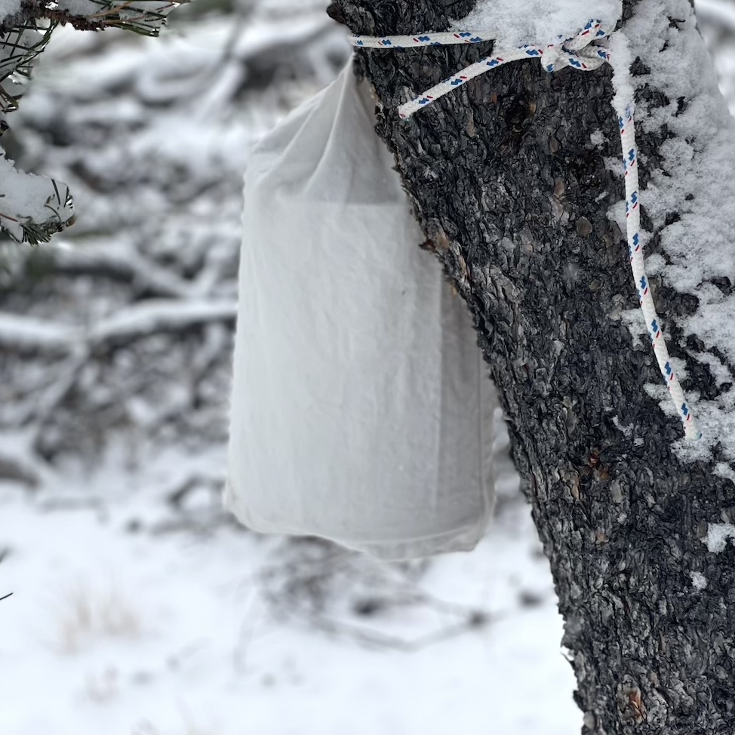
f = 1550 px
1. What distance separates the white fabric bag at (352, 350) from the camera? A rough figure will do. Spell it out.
one hundred five centimetres
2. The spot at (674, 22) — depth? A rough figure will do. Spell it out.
ninety-two centimetres
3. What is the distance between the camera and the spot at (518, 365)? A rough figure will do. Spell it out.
ninety-five centimetres
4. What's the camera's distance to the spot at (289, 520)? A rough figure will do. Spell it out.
one hundred ten centimetres
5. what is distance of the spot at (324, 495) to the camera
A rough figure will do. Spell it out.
one hundred eight centimetres
